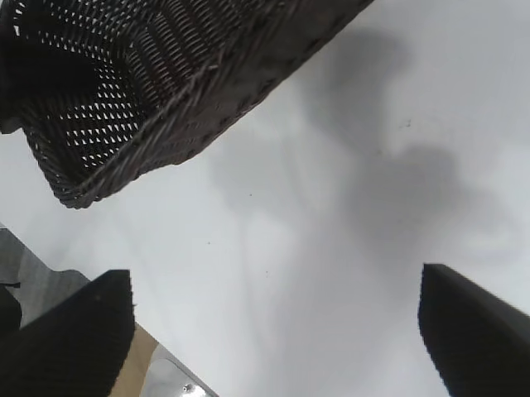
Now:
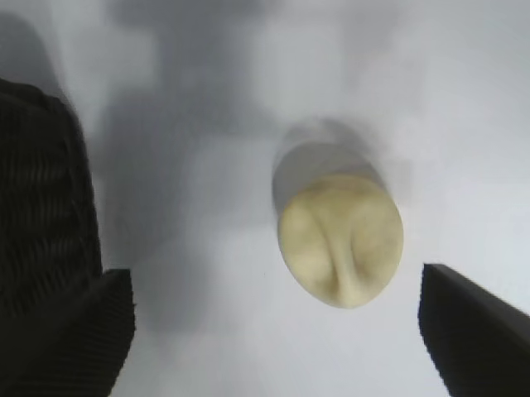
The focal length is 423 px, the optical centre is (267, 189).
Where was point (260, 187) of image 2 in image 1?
out of view
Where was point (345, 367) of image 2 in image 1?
out of view
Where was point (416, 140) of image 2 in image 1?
out of view
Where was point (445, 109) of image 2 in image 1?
out of view
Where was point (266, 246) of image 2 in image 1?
out of view
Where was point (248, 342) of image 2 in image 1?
out of view
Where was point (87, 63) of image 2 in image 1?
out of view
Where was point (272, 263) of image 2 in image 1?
out of view
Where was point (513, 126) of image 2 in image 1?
out of view
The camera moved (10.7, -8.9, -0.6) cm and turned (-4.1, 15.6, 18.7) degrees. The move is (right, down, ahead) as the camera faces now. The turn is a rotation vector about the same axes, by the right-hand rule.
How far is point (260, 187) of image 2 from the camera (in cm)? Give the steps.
Same point in image 1: out of view, so can't triangulate
Depth ≈ 24.1 cm
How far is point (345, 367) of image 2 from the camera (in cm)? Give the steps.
Same point in image 1: out of view, so can't triangulate
Depth ≈ 23.8 cm
